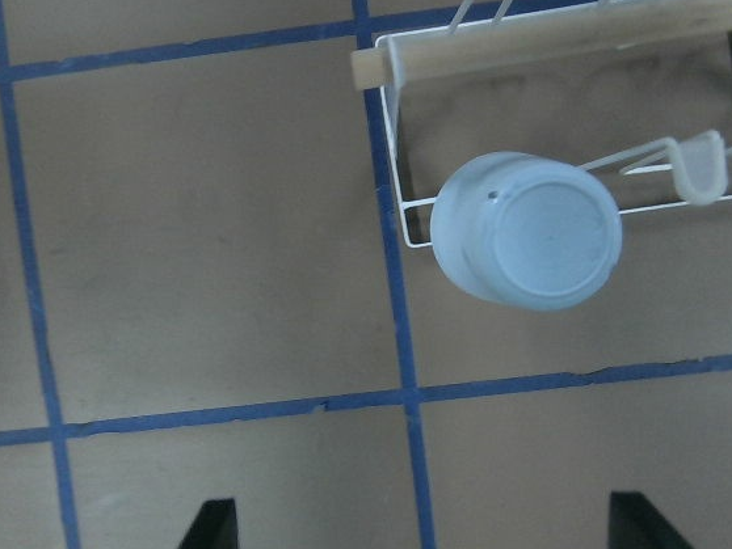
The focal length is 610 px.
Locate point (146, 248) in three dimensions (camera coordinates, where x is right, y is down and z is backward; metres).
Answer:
(-0.144, -0.017, -0.401)

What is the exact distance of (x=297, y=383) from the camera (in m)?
0.398

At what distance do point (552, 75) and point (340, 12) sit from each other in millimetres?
139

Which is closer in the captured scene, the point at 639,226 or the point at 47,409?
the point at 639,226

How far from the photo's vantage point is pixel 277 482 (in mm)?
402

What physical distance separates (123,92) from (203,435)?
0.755 ft

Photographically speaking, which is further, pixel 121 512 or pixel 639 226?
pixel 121 512

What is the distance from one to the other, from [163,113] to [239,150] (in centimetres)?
5.5

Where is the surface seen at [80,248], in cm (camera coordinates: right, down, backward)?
(-18.7, -1.7, -40.4)

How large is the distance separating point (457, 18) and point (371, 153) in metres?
0.096

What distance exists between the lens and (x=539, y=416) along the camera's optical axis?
1.279ft

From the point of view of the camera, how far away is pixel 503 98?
0.384 meters

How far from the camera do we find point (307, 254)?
1.296ft

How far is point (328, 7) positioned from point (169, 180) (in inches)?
5.90

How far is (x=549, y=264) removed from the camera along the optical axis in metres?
0.228

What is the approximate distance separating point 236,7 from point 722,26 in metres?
0.288

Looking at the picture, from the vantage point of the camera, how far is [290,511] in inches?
15.82

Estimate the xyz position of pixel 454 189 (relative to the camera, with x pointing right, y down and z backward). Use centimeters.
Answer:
(4.1, -3.9, -28.0)

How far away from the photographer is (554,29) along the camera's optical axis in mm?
211

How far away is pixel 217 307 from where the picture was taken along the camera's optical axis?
0.400 metres
